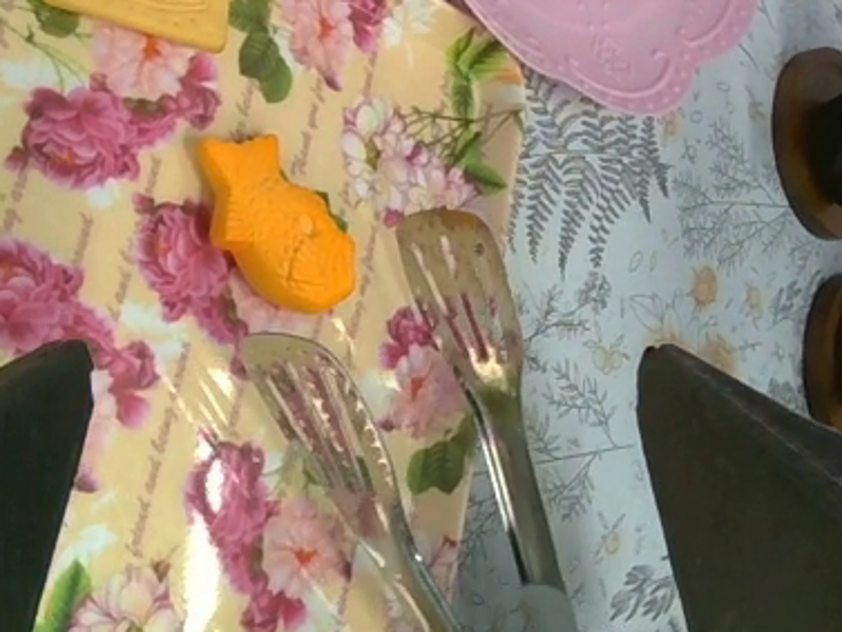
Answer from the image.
### Distance of the orange fish-shaped cake at 286,242 relative to the floral tray at 10,219, in mm? Digits only.
76

### Depth reading at the floral tray at 10,219, in mm? Digits only.
249

### What is the length of the orange fish-shaped cake at 286,242 at its widest or tallest, whichever is longer, in mm? Digits only.
62

